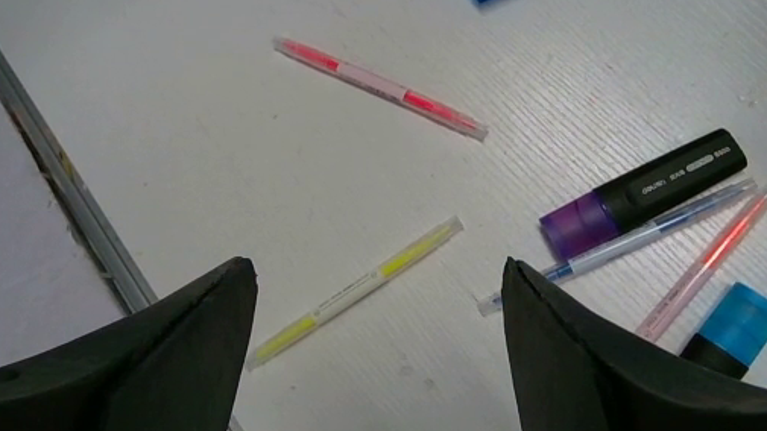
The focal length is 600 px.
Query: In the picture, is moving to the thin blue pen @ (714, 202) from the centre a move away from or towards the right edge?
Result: towards
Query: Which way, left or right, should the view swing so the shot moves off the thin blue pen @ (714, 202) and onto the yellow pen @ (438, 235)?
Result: left
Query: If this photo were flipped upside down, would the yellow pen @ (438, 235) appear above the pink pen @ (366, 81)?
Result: yes
